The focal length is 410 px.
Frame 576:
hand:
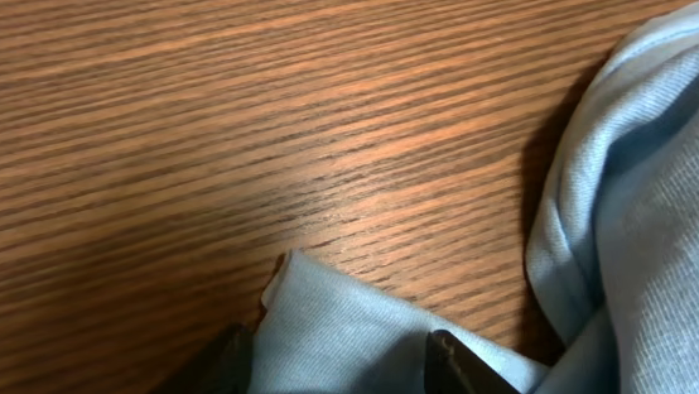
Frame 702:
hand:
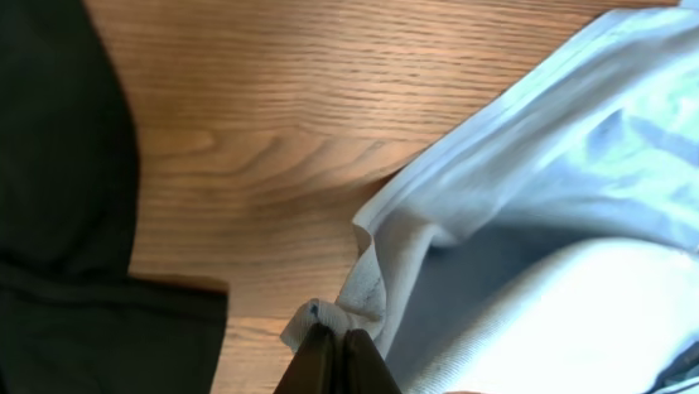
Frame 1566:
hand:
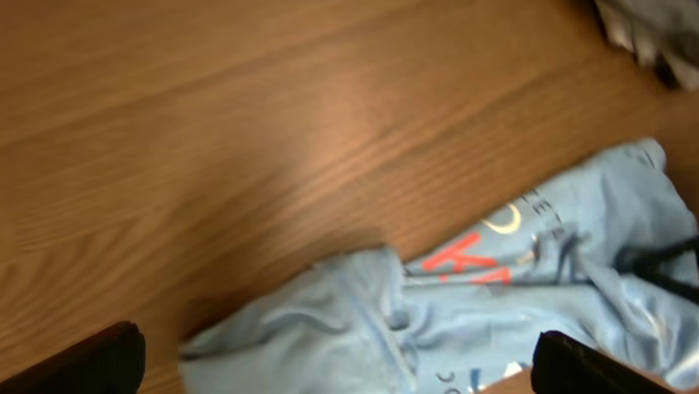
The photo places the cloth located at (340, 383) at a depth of 313 mm.
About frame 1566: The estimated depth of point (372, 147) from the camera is 356 mm.
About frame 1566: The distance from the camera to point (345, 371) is 314 mm.
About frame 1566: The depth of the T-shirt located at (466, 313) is 349 mm.
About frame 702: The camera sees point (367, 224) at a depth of 263 mm.
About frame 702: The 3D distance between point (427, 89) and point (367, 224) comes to 90 mm.
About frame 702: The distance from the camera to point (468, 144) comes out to 257 mm.
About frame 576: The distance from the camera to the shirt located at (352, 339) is 99 mm.
